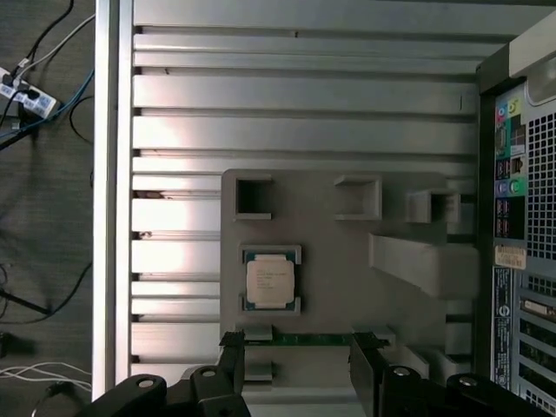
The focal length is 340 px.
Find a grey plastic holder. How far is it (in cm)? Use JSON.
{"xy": [445, 271], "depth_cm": 19.0}
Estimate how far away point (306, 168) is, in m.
0.334
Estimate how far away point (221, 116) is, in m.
0.331
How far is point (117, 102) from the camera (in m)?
0.331
